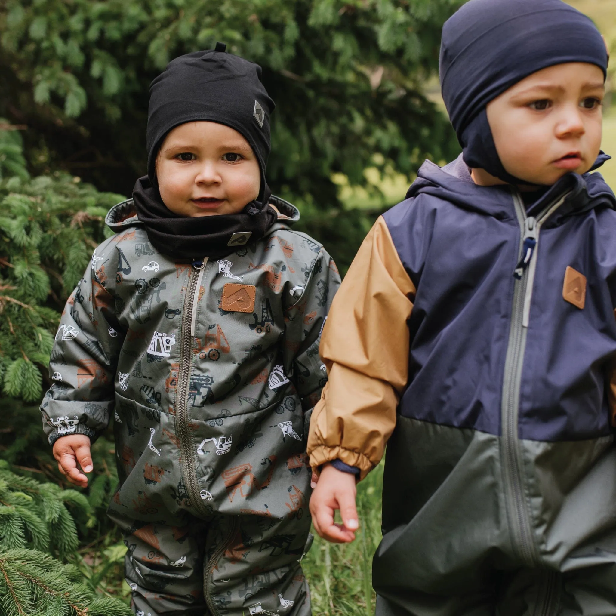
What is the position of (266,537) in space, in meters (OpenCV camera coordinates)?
(-0.13, 0.72, 2.23)

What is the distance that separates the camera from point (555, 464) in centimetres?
168

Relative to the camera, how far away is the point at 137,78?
13.3 feet

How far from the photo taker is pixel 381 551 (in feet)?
6.40

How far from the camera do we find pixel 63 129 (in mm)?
4312

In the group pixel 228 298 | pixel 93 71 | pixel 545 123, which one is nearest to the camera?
pixel 545 123

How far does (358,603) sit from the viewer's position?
2789mm

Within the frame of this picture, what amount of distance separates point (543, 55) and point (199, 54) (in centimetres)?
106

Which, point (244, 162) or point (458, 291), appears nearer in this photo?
point (458, 291)

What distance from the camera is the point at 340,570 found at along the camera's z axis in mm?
2984

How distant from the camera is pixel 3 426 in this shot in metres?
2.96

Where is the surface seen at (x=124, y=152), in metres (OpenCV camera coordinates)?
(-1.08, -0.91, 4.23)

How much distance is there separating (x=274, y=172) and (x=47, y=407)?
249cm

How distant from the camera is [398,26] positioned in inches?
139

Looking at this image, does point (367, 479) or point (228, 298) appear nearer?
point (228, 298)

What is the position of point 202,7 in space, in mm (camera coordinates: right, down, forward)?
(-523, -1487, 3553)

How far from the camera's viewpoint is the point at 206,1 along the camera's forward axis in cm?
355

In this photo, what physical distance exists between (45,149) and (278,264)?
271 centimetres

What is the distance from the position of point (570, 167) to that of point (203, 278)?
1064 millimetres

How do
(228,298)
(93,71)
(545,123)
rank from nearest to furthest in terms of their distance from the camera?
1. (545,123)
2. (228,298)
3. (93,71)

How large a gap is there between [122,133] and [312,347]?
98.6 inches

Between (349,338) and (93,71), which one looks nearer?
(349,338)

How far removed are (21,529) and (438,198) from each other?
169 centimetres
